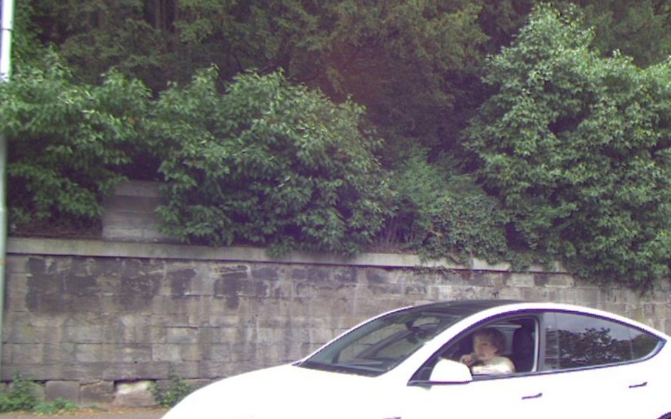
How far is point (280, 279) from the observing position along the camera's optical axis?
12639mm

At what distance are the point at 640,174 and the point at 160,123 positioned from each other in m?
8.89

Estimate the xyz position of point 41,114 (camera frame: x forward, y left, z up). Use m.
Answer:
(10.58, 3.72, 1.14)

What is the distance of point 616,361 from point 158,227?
7.35m

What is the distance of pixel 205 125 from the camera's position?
1214cm

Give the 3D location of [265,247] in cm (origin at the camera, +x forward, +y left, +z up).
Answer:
(1246, 107, -56)

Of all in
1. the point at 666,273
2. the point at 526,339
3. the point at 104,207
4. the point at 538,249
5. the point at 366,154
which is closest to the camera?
the point at 526,339

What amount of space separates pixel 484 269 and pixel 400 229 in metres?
1.66

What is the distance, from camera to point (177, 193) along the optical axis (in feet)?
39.5

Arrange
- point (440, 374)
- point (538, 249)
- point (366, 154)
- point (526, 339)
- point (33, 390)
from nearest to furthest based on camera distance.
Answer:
point (440, 374) → point (526, 339) → point (33, 390) → point (366, 154) → point (538, 249)

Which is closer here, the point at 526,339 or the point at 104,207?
the point at 526,339

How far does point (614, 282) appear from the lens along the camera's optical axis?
607 inches

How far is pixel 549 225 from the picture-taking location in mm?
14640

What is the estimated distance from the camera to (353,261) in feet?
43.4

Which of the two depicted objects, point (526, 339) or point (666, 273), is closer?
point (526, 339)

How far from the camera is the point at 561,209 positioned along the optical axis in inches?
553

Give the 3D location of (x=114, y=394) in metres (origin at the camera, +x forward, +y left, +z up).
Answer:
(11.32, 3.12, -2.52)

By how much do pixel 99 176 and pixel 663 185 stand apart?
1000 cm

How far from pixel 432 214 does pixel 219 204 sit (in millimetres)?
3705

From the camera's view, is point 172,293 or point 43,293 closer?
point 43,293

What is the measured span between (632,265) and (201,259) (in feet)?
26.5

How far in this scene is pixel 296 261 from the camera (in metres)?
12.8

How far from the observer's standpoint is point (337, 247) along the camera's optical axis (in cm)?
1294
